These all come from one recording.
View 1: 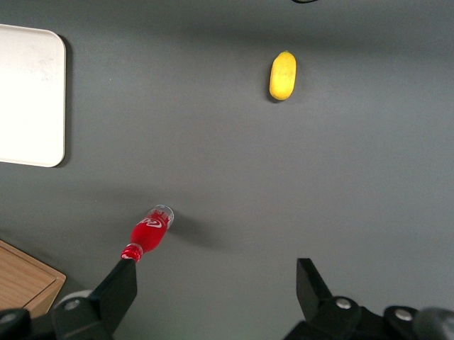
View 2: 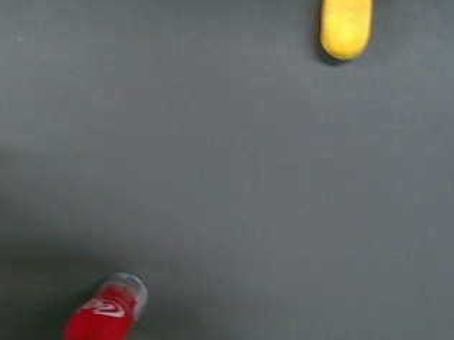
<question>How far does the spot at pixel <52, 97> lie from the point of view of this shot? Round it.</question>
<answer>0.59 meters.</answer>
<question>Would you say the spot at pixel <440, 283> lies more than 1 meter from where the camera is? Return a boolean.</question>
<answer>False</answer>
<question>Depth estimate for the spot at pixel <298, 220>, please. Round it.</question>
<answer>0.60 meters.</answer>
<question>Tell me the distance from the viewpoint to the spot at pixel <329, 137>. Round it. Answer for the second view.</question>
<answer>0.59 meters.</answer>
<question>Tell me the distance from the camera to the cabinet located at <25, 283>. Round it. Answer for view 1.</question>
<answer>0.55 meters.</answer>
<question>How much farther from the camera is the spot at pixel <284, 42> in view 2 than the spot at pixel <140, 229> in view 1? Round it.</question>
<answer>0.10 meters.</answer>
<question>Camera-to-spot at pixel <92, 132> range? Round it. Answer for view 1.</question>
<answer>0.57 meters.</answer>
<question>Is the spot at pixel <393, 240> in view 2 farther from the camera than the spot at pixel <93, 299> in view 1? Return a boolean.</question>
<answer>True</answer>
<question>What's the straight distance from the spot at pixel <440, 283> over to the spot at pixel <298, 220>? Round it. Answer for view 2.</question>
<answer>0.17 meters.</answer>
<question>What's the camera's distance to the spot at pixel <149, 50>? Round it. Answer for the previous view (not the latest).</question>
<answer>0.54 meters.</answer>
